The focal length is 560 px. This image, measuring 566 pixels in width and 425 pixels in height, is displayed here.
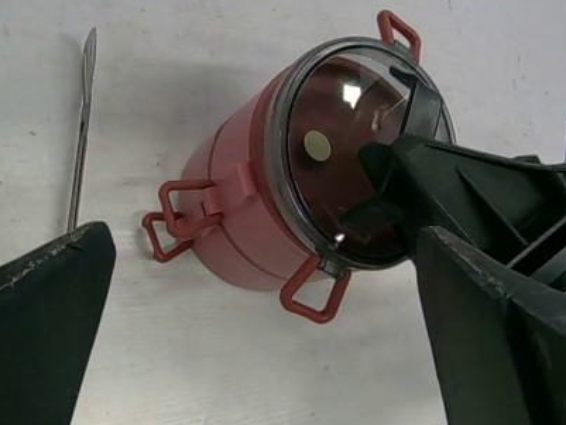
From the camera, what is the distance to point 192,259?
43.9cm

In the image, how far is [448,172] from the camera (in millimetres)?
265

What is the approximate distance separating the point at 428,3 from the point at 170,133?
382 mm

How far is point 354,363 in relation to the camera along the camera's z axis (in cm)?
49.1

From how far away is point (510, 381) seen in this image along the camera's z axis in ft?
0.293

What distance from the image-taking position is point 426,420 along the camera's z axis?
0.514 meters

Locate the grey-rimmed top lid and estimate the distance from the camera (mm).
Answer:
(338,153), 354 mm

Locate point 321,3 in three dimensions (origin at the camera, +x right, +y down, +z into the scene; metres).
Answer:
(0.040, -0.219, 0.567)

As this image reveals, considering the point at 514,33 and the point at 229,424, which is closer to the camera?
the point at 229,424

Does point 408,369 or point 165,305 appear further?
point 408,369

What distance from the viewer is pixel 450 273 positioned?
12.0 cm

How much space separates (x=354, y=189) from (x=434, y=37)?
0.372 meters

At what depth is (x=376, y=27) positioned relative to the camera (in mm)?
599

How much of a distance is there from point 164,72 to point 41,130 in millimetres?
113

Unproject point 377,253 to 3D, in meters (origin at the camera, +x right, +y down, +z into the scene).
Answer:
(0.057, 0.024, 0.336)

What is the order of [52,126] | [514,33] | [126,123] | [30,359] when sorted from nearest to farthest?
[30,359]
[52,126]
[126,123]
[514,33]

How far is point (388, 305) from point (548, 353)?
0.455 meters

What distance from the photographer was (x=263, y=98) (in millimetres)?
339
